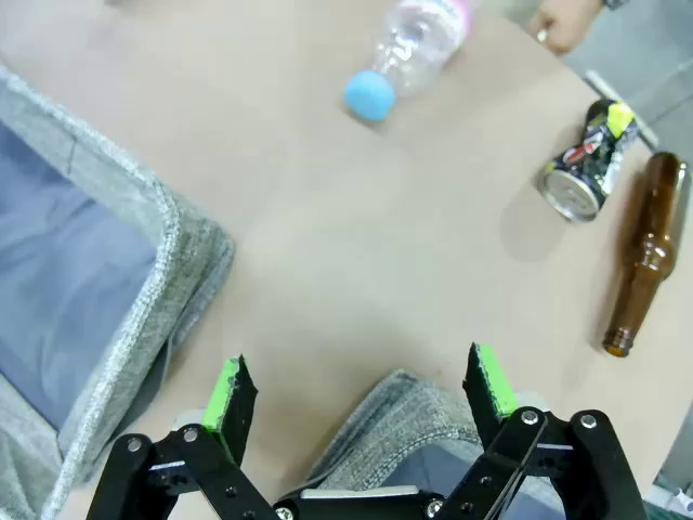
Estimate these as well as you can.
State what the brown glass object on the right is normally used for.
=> Holding drinks
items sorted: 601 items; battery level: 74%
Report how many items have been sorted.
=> 601 items
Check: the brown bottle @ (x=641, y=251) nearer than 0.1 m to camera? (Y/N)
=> N.
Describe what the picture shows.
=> A black gripper with green-tipped fingers is over a beige table with a clear plastic bottle, a dented can, a brown bottle and grey fabric bins, and a person's hand is visible at the top right.
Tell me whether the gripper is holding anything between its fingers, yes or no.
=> No, the gripper's fingers are empty.
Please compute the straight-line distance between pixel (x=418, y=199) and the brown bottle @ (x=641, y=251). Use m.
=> 0.19 m.
